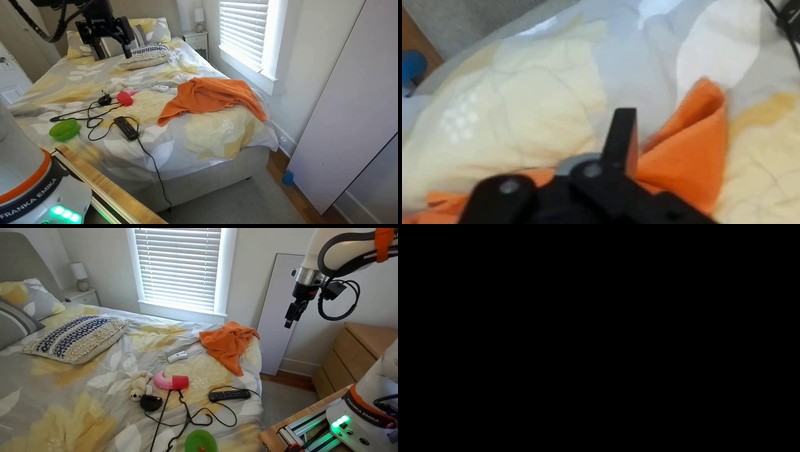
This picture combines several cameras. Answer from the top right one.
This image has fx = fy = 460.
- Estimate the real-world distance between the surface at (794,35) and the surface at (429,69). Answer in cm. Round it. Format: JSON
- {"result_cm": 115}
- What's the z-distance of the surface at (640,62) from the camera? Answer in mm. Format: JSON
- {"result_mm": 575}
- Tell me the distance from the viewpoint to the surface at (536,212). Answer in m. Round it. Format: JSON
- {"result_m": 0.11}
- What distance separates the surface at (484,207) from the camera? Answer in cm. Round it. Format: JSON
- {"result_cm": 11}
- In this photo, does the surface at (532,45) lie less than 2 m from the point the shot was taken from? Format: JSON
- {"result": true}
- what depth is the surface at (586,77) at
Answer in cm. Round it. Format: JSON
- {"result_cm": 60}
